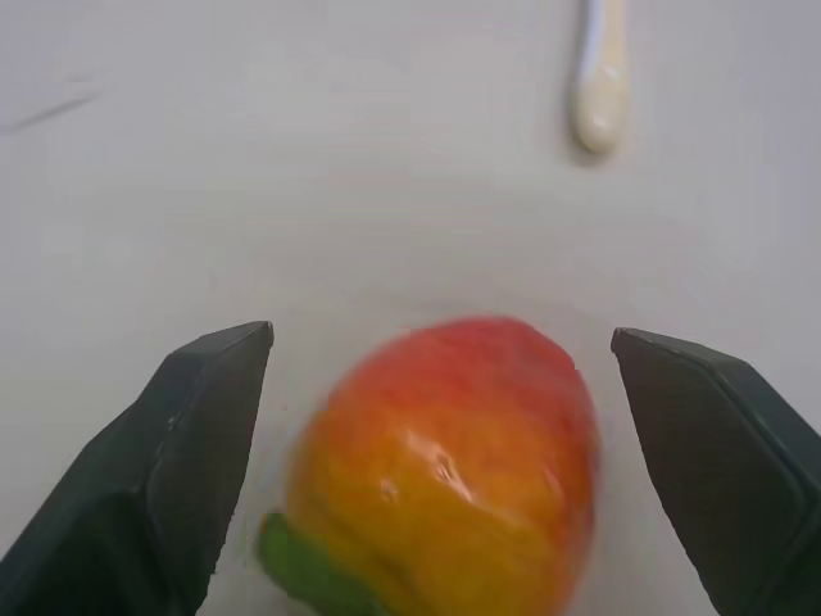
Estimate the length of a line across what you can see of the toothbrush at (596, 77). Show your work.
True size ≈ 1.5 cm
Endpoints: (577, 77), (626, 77)
Size in the image = 626 - 577 = 49 px
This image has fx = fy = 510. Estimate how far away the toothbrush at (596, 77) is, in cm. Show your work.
Depth = focal length · true size / size in the image = 510 · 1.5 / 49 = 15.6 cm
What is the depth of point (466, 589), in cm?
7.3
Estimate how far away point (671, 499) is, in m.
0.08
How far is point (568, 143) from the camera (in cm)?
15.9
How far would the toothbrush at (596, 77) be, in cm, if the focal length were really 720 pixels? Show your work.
Depth = focal length · true size / size in the image = 720 · 1.5 / 49 = 22.0 cm
